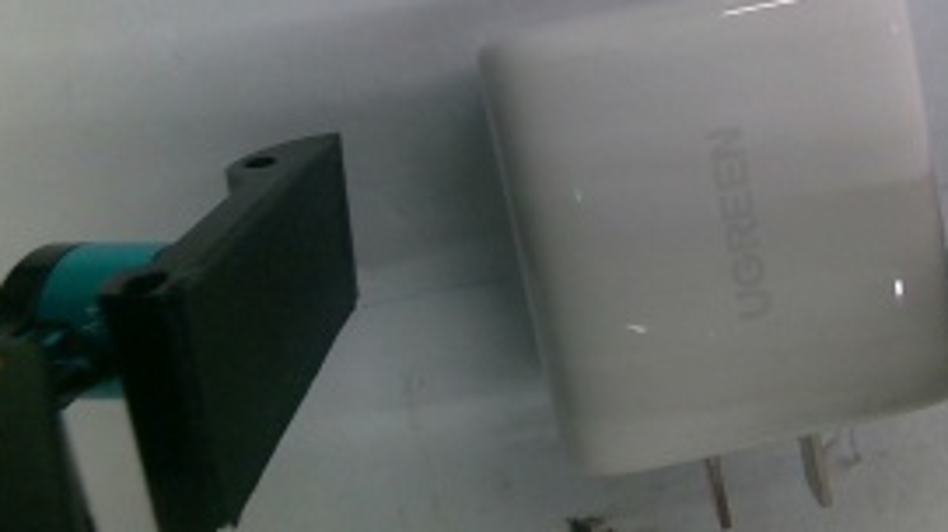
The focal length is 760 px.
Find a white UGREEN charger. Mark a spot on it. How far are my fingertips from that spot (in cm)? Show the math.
Where the fingertips would meet: pixel (649, 218), depth ≈ 11.4 cm
White UGREEN charger: pixel (711, 134), depth ≈ 7.5 cm
Forward = object depth − fingertip depth = 7.5 − 11.4 = -3.9 cm
Right of the fingertips ≈ 0.3 cm
Down from the fingertips ≈ -1.1 cm
Total distance = √(forward² + right² + down²) = √((-3.9)² + 0.3² + (-1.1)²) = 4.1 cm
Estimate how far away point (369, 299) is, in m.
0.103
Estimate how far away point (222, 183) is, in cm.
10.1
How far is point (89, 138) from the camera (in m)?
0.100
